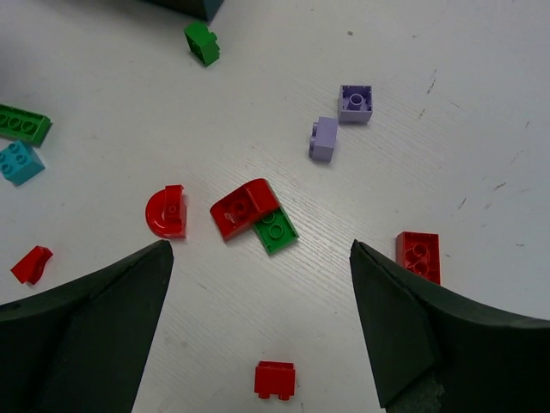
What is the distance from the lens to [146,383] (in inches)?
11.60

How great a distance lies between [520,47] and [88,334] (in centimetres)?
48.8

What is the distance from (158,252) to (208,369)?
0.205 metres

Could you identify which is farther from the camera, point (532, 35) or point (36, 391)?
point (532, 35)

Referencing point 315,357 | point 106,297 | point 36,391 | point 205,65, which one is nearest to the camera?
point 36,391

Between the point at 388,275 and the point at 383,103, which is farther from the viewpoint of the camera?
the point at 383,103

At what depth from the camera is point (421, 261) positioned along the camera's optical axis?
0.295 m

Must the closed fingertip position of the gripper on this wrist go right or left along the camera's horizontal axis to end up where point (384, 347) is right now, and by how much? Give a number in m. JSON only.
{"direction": "right", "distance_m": 0.041}

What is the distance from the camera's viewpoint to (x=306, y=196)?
1.105 feet

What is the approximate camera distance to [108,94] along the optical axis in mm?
377

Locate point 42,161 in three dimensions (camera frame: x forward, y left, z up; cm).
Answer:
(35.7, 25.0, 5.4)

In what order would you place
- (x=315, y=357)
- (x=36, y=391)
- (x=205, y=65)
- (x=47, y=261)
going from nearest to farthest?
1. (x=36, y=391)
2. (x=315, y=357)
3. (x=47, y=261)
4. (x=205, y=65)

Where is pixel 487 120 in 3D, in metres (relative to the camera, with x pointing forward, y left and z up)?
(0.354, -0.226, 0.096)

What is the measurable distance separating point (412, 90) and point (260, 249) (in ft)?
0.785

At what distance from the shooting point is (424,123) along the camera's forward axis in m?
0.355

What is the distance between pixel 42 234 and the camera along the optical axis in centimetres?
33.5

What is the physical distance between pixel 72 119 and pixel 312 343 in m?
0.347

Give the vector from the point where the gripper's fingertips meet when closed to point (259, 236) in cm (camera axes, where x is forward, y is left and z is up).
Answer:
(17.1, 0.9, -0.7)

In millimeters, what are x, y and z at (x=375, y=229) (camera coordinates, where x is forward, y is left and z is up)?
(326, -97, -17)

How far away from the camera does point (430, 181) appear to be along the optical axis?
337 mm

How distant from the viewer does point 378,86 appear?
369 mm

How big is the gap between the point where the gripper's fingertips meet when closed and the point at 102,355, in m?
0.075

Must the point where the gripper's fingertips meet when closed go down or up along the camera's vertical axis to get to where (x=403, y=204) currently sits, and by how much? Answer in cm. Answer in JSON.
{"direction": "up", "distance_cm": 2.4}

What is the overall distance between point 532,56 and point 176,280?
17.89 inches

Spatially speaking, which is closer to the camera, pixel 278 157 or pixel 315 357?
pixel 315 357

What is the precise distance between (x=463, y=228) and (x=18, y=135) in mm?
471

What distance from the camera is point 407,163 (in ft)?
1.127
